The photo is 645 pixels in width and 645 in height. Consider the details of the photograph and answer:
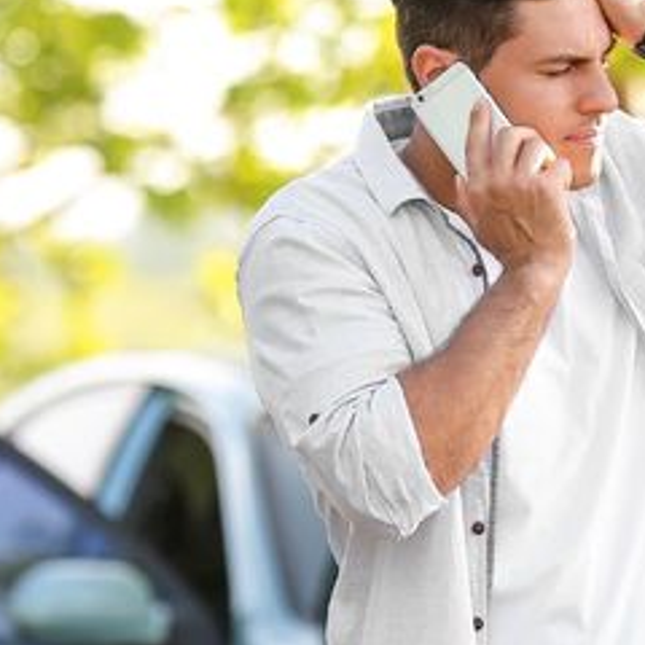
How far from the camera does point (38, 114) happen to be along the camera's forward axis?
3120 centimetres

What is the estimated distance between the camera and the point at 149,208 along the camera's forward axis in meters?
31.8

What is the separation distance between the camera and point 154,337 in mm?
37912

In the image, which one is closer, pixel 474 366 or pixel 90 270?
pixel 474 366

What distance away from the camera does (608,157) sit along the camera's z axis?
25.6 ft

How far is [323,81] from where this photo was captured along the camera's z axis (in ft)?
98.8

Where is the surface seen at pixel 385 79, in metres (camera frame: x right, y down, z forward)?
(0.25, -0.95, 29.70)

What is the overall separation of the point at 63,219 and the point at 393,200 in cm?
2847

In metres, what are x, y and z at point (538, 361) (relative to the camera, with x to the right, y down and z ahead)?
(0.21, 0.04, 7.45)

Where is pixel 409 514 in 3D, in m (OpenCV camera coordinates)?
(0.08, 0.18, 7.05)

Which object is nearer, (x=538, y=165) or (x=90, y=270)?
(x=538, y=165)

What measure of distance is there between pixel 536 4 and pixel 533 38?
0.04 m

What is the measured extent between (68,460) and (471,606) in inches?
345

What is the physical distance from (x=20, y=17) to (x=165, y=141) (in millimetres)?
3477

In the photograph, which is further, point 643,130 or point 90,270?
point 90,270

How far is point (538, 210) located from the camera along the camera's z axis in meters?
7.14

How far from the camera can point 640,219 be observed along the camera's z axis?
25.3ft

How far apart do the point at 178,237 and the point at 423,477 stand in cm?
2547

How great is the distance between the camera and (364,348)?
23.7 feet

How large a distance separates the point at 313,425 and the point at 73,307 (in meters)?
31.3

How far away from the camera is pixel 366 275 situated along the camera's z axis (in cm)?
738
